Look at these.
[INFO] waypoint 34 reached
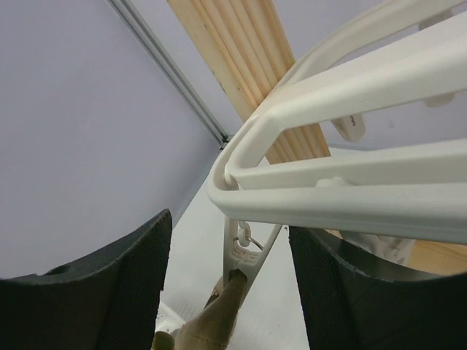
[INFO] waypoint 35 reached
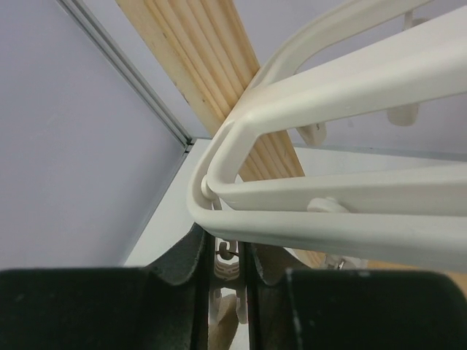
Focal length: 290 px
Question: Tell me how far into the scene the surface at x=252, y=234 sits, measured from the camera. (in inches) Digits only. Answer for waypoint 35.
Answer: 3.5

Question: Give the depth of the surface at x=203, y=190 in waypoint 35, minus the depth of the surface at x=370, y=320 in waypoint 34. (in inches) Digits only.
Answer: 2.2

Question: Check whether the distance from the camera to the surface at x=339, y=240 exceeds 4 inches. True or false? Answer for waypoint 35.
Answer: false

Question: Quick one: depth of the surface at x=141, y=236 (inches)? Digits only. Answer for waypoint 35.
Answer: 28.5

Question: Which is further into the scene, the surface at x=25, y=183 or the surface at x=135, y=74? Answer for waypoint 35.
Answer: surface at x=135, y=74

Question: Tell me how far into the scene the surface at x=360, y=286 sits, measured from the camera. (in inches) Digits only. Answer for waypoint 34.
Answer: 2.6

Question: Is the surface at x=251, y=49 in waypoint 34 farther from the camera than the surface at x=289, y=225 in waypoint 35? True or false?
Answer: true

